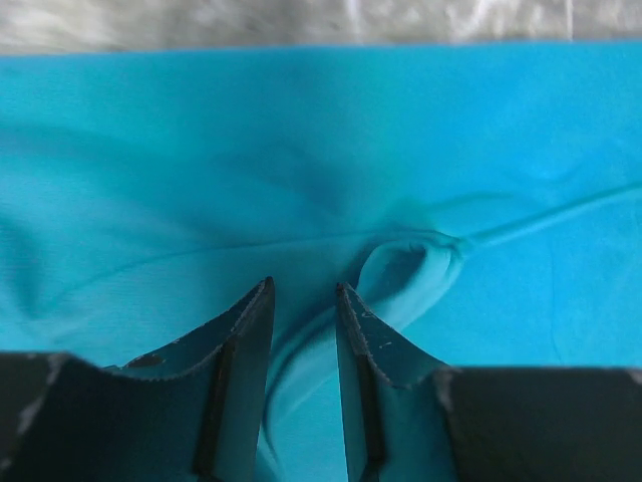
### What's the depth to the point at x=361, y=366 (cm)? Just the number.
7.5

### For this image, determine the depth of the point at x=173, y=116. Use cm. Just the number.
12.9

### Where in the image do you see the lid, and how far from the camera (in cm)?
Lid not visible

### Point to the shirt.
x=301, y=151

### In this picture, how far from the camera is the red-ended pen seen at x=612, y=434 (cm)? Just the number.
No red-ended pen in this image

